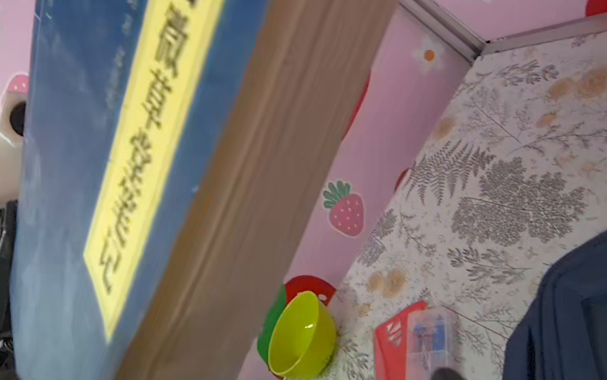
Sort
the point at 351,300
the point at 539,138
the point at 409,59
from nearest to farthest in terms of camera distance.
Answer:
1. the point at 539,138
2. the point at 351,300
3. the point at 409,59

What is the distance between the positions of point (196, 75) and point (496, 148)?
583mm

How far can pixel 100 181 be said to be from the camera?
9.8 cm

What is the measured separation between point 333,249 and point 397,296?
19.9 centimetres

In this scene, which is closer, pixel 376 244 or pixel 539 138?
pixel 539 138

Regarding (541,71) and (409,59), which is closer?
(541,71)

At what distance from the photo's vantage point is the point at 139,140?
84mm

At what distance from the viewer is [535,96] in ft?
1.932

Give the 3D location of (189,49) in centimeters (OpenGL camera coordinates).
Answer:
(-1.9, 2.1, -7.0)

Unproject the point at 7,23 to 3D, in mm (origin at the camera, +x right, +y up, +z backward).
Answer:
(-439, 229, -588)

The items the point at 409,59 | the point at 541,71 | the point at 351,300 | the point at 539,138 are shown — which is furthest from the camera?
the point at 409,59

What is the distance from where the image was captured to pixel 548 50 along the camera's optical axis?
0.614 m

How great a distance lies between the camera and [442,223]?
1.987 feet

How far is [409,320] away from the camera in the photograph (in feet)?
1.746

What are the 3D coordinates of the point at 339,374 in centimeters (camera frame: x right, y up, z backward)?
(3.8, -21.5, -61.6)

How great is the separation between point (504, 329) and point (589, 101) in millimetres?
240

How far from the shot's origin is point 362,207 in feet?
2.606

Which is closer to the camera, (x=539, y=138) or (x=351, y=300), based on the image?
(x=539, y=138)

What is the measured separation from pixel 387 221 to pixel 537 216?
24.2cm

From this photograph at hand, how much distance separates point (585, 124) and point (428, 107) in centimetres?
31.6

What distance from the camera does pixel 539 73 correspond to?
60.5 centimetres

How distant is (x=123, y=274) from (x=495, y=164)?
0.560 m

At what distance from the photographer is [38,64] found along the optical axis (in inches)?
4.84
